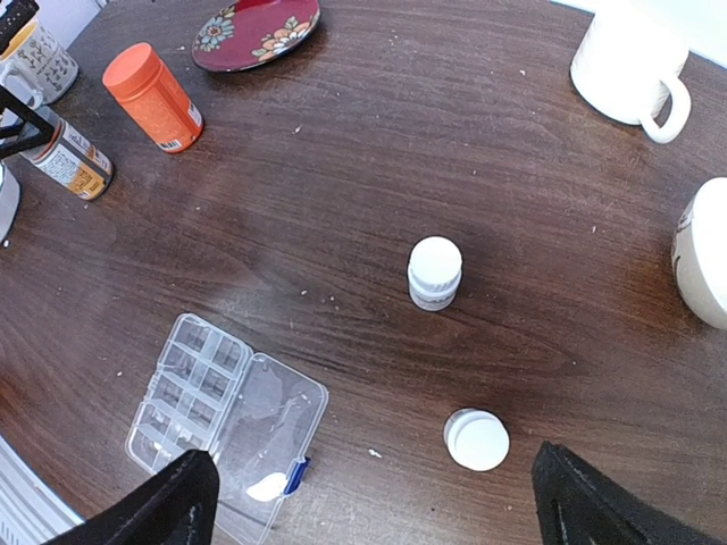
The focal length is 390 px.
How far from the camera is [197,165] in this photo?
33.2cm

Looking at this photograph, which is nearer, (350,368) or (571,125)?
(350,368)

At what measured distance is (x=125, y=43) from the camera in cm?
44.1

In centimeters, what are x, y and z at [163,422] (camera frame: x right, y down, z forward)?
(-15.9, 11.8, 25.3)

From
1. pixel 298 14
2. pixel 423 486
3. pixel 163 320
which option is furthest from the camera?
pixel 298 14

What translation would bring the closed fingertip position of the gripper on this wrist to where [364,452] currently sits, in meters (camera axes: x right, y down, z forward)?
(-0.005, 0.068, 0.147)

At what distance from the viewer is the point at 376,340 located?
26.2 centimetres

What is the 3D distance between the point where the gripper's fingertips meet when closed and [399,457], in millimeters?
160

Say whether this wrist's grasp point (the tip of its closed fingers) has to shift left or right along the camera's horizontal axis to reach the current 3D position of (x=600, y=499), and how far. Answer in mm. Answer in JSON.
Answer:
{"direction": "right", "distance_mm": 49}

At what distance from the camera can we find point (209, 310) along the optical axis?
0.284 meters

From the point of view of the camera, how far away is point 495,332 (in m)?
0.254

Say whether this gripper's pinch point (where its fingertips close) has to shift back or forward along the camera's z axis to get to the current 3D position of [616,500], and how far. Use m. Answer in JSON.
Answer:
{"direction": "back", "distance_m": 0.033}

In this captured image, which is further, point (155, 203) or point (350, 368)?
point (155, 203)

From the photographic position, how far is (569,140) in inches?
11.61

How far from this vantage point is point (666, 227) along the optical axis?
0.852 ft

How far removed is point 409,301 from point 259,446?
0.149 metres

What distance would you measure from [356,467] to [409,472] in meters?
0.036

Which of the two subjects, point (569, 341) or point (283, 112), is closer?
point (569, 341)

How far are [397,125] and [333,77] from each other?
9.1cm

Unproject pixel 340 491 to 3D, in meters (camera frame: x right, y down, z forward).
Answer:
(-0.020, 0.150, 0.231)

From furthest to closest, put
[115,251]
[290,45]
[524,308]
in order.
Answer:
[290,45]
[115,251]
[524,308]

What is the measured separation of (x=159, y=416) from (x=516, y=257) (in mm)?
297

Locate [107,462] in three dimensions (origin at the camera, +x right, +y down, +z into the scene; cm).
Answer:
(-22.6, 16.7, 25.1)

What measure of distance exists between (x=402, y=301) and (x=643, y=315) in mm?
188

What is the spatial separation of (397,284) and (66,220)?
372 mm

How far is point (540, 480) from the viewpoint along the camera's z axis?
3.70 inches

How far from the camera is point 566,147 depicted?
293 mm
